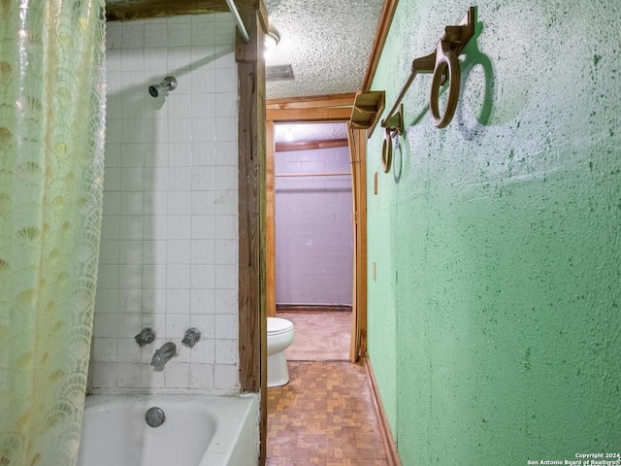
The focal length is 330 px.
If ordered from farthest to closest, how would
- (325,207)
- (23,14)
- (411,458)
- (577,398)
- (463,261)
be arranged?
(325,207), (411,458), (463,261), (23,14), (577,398)

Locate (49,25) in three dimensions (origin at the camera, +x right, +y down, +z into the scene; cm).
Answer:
(-47, -37, 60)

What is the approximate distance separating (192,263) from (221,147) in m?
0.48

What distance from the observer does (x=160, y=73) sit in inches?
53.4

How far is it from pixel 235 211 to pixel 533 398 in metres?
1.09

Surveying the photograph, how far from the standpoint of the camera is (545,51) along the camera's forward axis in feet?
1.64

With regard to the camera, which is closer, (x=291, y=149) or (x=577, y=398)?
(x=577, y=398)

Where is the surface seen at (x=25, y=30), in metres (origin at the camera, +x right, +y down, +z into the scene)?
(-0.49, -0.35, 0.57)

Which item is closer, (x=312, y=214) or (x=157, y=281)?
(x=157, y=281)

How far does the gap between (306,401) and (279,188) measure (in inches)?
113

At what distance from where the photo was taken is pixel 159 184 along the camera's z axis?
1354mm

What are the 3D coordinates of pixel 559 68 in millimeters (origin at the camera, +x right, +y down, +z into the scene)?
(350, -231, 468)

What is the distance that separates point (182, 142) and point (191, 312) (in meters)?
0.69

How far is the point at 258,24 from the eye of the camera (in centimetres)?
133

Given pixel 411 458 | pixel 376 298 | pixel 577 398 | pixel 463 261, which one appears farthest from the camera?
pixel 376 298

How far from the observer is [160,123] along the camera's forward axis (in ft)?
4.45

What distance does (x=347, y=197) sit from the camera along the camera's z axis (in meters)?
4.39

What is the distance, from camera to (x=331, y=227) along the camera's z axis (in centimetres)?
443

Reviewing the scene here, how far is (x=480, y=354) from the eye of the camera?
2.31 ft

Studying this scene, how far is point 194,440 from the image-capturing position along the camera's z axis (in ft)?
3.92

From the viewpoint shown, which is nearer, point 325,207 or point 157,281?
point 157,281

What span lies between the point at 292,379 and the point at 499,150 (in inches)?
87.7

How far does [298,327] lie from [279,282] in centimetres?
90
